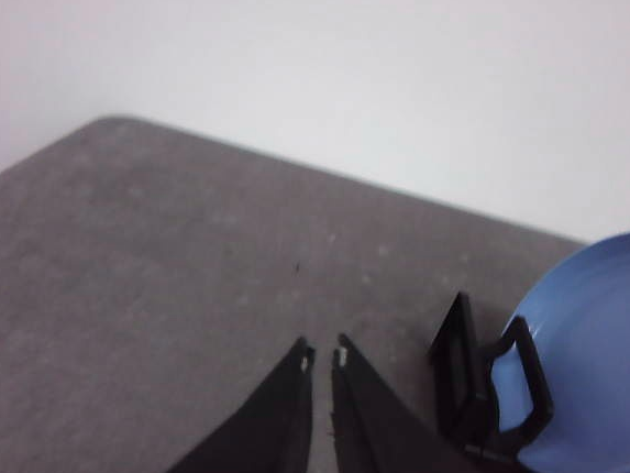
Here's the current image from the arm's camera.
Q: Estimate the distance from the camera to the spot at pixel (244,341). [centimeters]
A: roughly 43.4 cm
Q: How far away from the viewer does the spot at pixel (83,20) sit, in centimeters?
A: roughly 72.8 cm
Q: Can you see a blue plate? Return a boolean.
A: true
